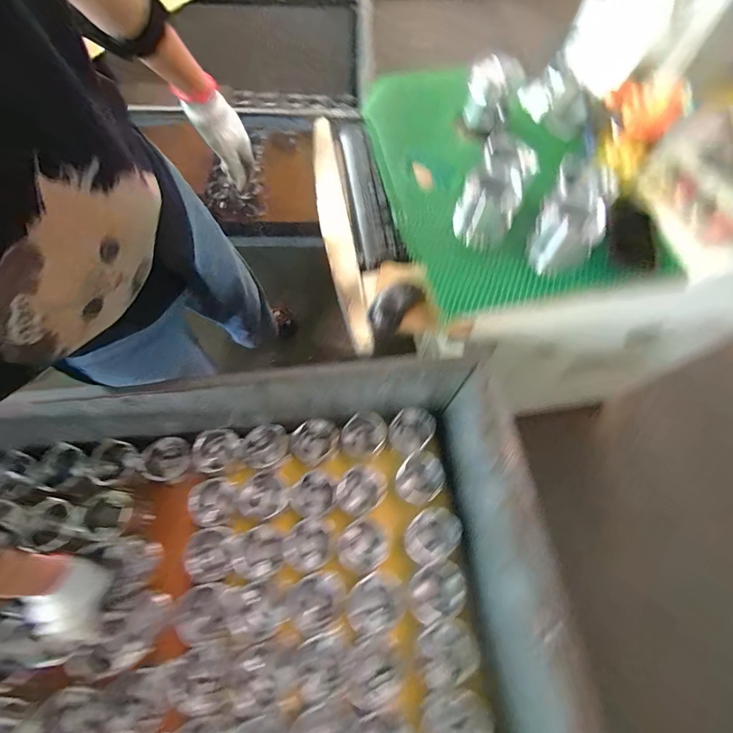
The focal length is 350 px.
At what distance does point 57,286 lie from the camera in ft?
0.781

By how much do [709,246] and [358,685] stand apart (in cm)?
93.3

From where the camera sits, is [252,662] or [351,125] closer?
[252,662]

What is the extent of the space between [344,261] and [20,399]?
1.875ft

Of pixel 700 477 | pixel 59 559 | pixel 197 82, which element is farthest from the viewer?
pixel 700 477

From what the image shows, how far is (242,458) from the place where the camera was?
0.732 m

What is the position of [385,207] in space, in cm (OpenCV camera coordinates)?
(3.9, -33.0, 72.7)

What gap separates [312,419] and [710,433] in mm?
2082

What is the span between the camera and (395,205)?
0.708m

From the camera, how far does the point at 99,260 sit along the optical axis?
0.257 m

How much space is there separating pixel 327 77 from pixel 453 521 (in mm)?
1718

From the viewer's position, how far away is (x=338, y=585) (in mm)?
642

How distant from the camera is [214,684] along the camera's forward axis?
0.587 meters

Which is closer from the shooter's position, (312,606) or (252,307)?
(312,606)

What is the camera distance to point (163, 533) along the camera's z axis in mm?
733

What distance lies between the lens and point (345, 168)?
31.80 inches

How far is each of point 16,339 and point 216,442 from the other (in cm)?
58.6

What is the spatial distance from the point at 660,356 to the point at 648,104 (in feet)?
1.890

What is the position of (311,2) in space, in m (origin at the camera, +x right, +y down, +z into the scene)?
(-0.196, -1.301, 1.257)

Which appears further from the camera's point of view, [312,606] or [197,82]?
[312,606]

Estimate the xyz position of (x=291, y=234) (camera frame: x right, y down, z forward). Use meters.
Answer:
(-0.277, -0.485, 1.292)

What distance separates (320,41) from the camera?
135.9 centimetres

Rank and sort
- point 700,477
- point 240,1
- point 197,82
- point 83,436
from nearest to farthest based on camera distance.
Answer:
1. point 197,82
2. point 83,436
3. point 240,1
4. point 700,477
